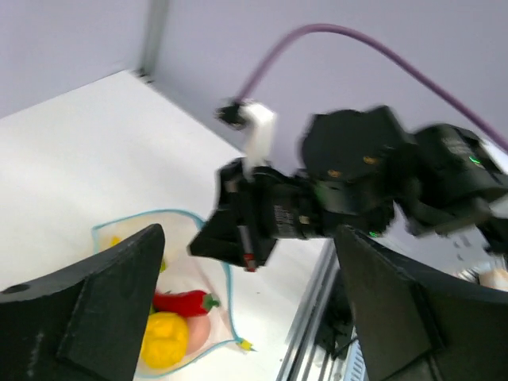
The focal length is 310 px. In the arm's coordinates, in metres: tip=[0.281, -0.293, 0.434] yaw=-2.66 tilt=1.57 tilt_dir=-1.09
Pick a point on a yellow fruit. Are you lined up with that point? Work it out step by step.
Yellow fruit: at (167, 333)
Where the gripper would land if lowered vertically: (151, 358)
Offset right in the image ≈ 0.009 m
Offset up in the image ≈ 0.024 m
Image right, in the arm's axes = (cos(yaw), sin(yaw)) = (cos(-2.66), sin(-2.66)) = (-0.886, -0.463)
Image up, in the arm's axes = (-sin(yaw), cos(yaw)) = (0.463, -0.886)
Move = offset right * image right + offset up * image up = 0.009 * (-0.886, -0.463) + 0.024 * (0.463, -0.886) = (0.003, -0.025) m
Goal = tip + move = (0.281, -0.293) + (0.003, -0.025) = (0.284, -0.318) m
Length of the move = sqrt(0.003^2 + (-0.025)^2) = 0.025 m
Lined up (within 0.02 m)? 0.025 >= 0.02, so no
